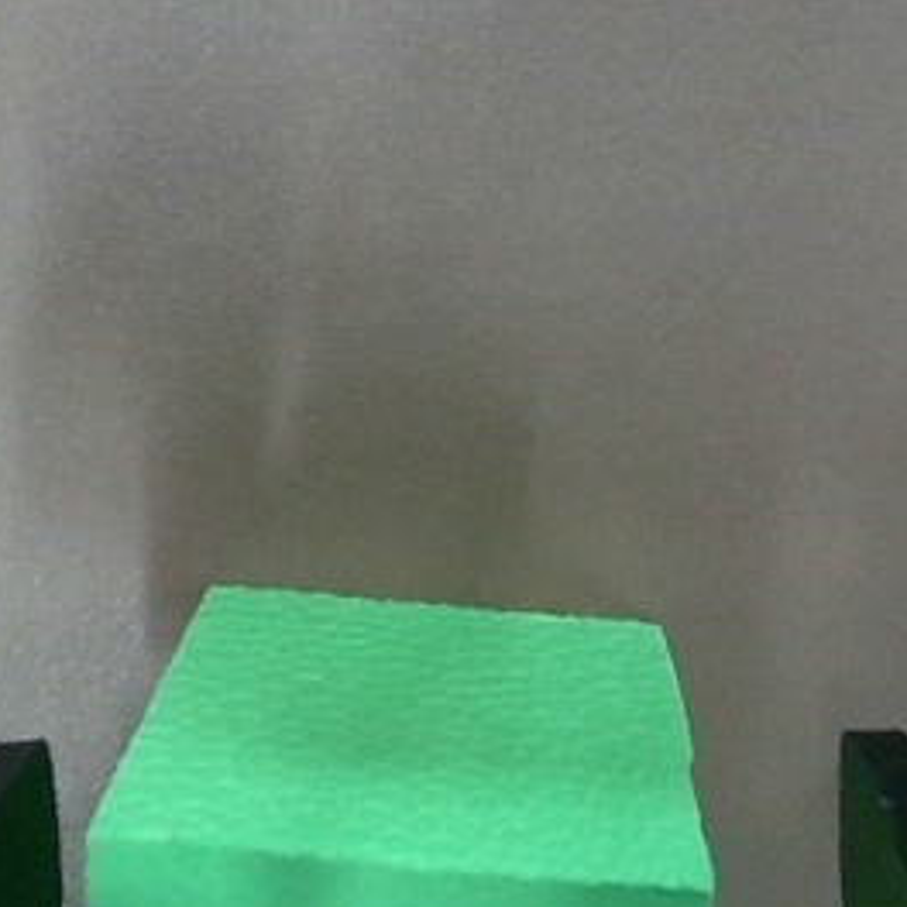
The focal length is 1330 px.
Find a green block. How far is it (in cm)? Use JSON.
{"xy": [396, 843], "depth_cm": 11.5}
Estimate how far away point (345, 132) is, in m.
0.165
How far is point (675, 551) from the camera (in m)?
0.175
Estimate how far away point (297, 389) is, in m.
0.169
